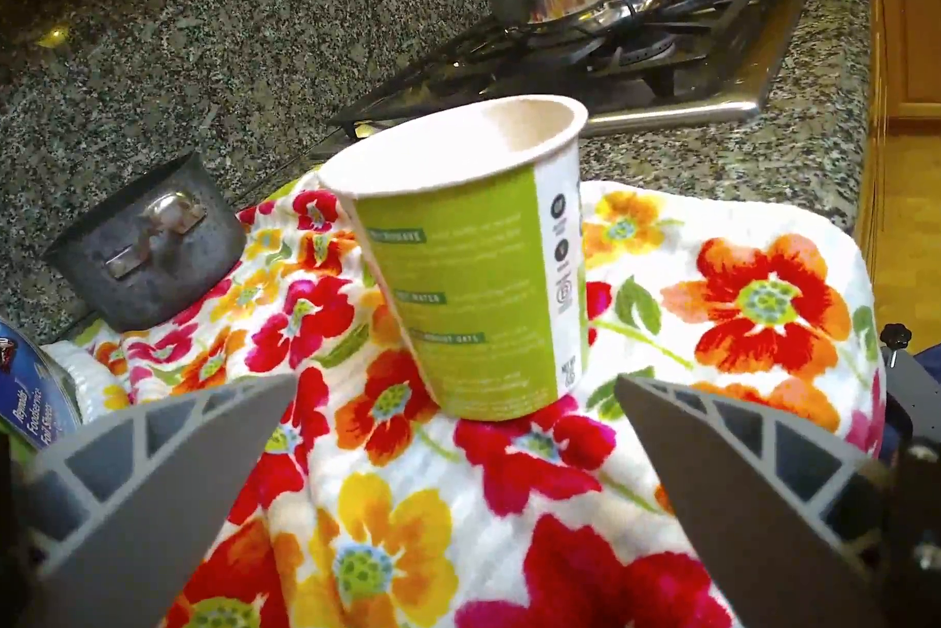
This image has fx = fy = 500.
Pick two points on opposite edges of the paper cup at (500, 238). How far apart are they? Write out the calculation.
Real span ≈ 11.5 cm
Opposite edges: (438, 113), (574, 385)
Span in the image = √((574 − 438)² + (385 − 113)²) = 304 px
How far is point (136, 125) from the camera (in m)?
0.537
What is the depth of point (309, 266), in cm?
36.1
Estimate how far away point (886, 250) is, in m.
1.151
